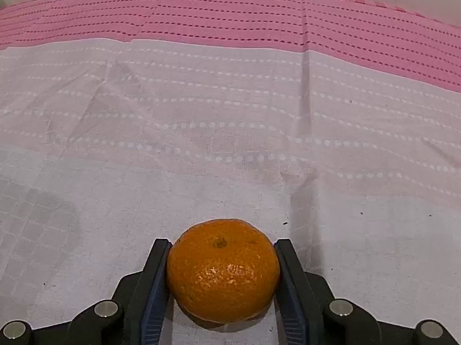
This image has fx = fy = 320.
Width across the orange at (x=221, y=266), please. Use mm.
35 mm.
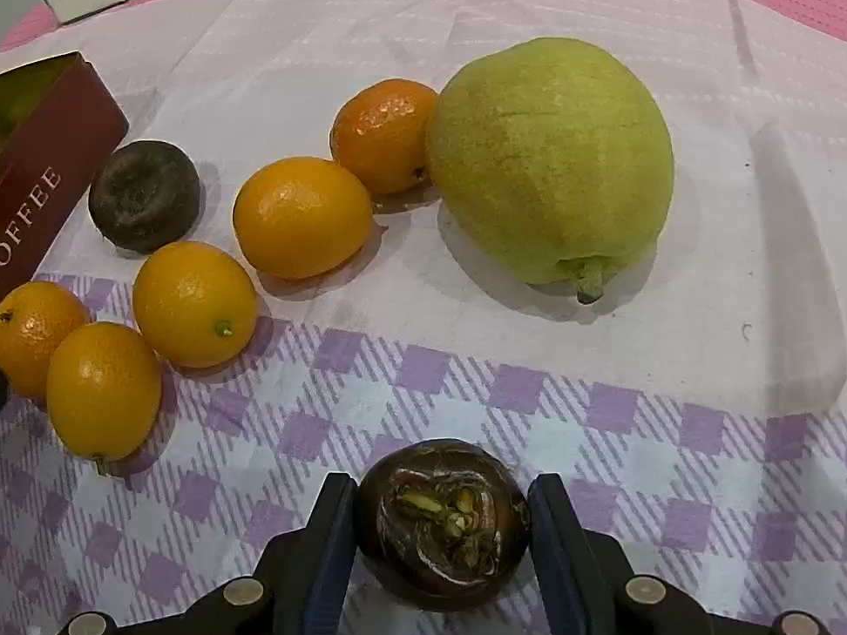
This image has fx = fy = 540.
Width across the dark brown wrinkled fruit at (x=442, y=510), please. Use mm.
36 mm.
